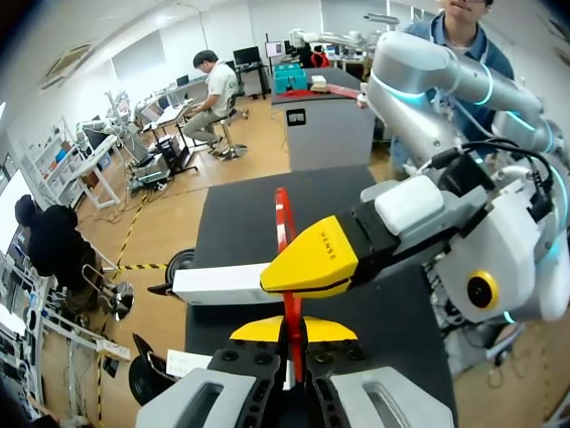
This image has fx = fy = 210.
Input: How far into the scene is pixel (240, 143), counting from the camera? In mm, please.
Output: 2824 millimeters
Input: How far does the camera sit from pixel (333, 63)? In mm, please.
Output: 3671 millimeters
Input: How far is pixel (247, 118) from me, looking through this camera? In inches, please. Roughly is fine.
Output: 136 inches
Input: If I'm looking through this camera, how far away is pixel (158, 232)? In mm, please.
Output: 1871 millimeters
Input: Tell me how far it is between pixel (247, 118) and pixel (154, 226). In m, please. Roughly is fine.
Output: 2.44 meters
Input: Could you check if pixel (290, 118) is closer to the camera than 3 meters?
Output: yes
